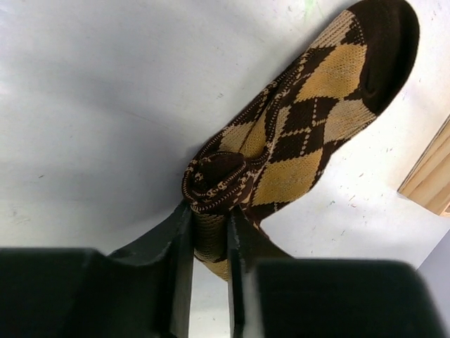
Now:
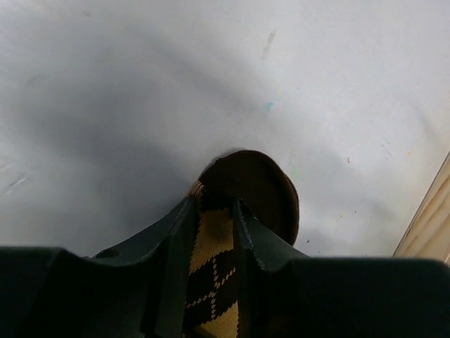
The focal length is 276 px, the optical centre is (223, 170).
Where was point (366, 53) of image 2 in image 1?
out of view
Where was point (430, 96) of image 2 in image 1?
out of view
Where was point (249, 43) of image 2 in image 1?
out of view
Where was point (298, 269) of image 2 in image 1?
on the gripper
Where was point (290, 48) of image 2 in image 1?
out of view
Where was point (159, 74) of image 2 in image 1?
out of view
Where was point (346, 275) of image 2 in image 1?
on the gripper
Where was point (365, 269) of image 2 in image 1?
on the gripper
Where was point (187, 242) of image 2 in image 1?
on the gripper
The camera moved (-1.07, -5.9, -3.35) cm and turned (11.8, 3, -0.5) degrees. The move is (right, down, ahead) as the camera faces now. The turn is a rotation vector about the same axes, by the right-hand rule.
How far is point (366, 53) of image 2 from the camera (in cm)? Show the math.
Match in image 1: out of view, so can't triangulate
Depth ≈ 19.3 cm
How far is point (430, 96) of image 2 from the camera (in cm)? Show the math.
Match in image 1: out of view, so can't triangulate
Depth ≈ 26.7 cm
